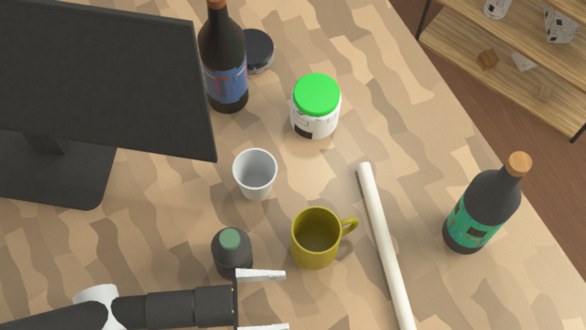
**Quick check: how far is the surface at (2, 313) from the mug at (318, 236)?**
~0.524 m

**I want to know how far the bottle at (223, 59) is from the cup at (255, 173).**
~0.218 m

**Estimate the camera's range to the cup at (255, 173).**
~1.229 m

